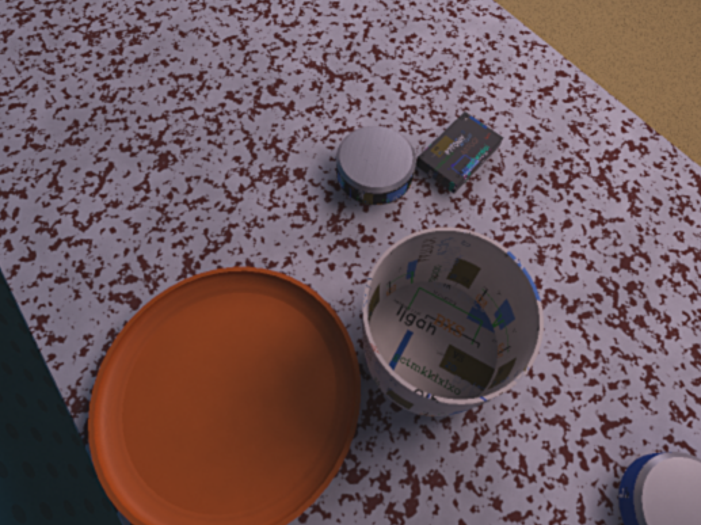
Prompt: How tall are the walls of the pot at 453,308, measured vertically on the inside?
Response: 10.9 centimetres

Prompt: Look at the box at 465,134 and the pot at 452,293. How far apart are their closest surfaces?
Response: 10.2 centimetres

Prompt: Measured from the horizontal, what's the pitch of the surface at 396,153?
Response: 0 deg

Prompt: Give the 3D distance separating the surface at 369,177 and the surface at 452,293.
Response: 14.4 centimetres

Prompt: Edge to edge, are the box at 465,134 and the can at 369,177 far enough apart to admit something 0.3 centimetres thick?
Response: yes

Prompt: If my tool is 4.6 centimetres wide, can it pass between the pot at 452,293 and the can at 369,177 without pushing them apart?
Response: yes

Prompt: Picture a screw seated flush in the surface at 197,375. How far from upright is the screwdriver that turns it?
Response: 0 deg

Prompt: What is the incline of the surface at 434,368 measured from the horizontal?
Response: 0 deg

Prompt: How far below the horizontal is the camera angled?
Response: 68 deg

